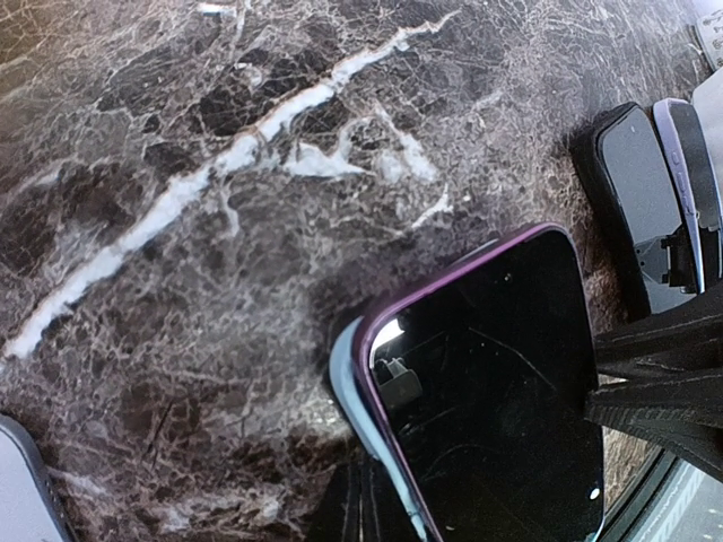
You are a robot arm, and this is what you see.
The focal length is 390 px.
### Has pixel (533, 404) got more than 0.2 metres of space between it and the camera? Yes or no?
No.

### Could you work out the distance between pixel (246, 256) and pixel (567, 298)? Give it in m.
0.087 metres.

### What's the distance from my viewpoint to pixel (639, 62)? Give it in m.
0.176 metres.

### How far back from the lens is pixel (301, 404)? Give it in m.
0.092 metres.

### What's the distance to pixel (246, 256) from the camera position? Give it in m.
0.089 metres.

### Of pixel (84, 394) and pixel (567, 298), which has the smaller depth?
Pixel (84, 394).

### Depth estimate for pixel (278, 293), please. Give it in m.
0.091 metres.

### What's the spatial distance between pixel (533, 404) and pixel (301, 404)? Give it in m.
0.063 metres.

